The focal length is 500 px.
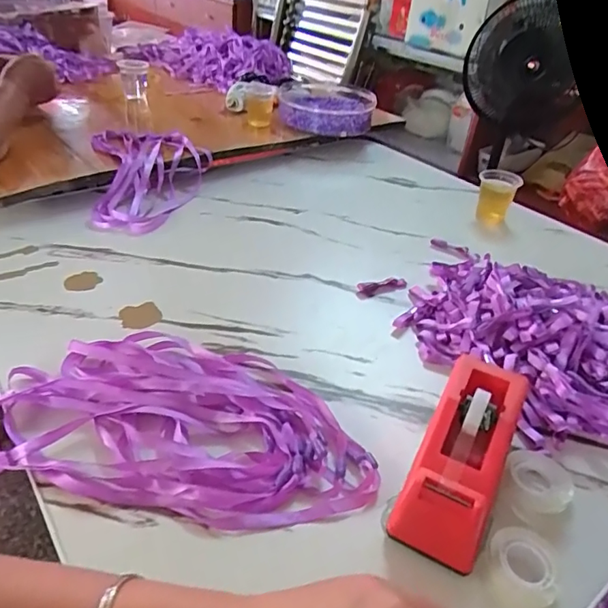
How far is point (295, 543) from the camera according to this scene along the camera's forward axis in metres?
0.35

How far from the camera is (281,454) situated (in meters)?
0.40

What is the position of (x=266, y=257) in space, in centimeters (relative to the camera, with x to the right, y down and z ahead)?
(-5.4, -6.8, 73.7)

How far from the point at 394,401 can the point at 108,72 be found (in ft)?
3.94

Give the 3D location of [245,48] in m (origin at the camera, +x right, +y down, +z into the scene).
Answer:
(-0.146, -0.642, 1.262)

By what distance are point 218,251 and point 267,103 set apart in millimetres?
447

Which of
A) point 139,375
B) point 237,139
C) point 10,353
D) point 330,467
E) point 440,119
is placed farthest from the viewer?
point 440,119

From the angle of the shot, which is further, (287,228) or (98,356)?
(287,228)

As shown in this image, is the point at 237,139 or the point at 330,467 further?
the point at 237,139

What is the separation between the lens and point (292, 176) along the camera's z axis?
0.94 meters

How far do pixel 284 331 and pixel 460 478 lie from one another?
0.869 feet

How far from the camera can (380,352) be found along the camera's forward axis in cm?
53.0

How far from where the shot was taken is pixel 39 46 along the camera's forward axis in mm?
1373

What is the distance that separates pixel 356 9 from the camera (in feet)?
8.37

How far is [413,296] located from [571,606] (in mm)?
346

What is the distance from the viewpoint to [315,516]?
0.37 metres

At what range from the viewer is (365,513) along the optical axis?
1.224 feet

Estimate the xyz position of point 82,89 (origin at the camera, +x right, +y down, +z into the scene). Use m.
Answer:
(-0.508, -0.492, 1.153)

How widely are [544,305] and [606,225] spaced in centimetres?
126.1

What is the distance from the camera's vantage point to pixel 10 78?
2.852ft

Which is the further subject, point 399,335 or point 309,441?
point 399,335

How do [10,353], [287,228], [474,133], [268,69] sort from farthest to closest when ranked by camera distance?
1. [474,133]
2. [268,69]
3. [287,228]
4. [10,353]

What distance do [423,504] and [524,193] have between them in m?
1.68
